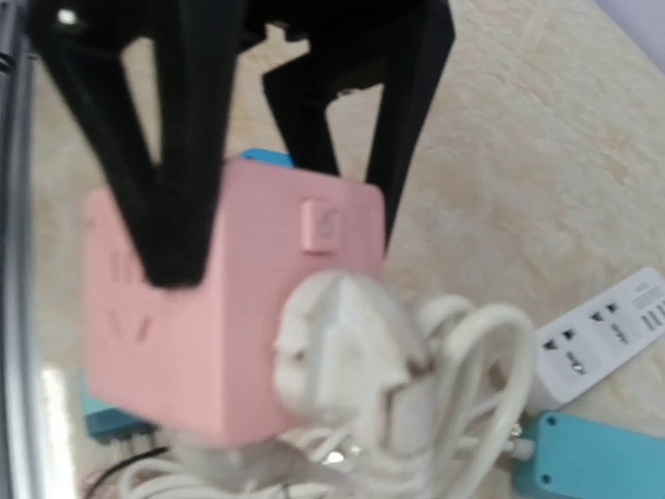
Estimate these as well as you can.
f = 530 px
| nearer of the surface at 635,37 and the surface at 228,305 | the surface at 228,305 |
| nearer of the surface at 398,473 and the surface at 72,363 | the surface at 398,473 |
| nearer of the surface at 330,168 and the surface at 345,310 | the surface at 345,310 |
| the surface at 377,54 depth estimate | 15.2 centimetres |
